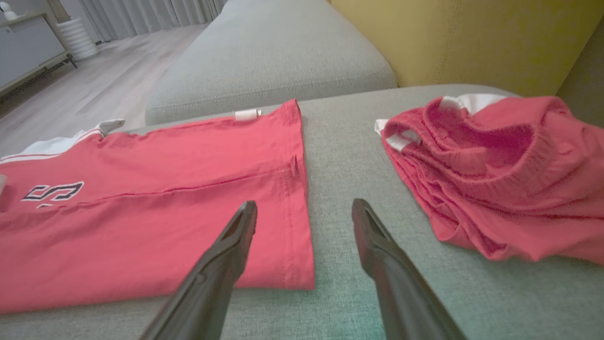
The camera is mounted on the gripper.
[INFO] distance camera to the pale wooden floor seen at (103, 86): 170.3 cm
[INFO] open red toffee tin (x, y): not in view
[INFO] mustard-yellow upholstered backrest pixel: (464, 33)
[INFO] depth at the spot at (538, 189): 13.7 cm
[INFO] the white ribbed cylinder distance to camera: 237.8 cm
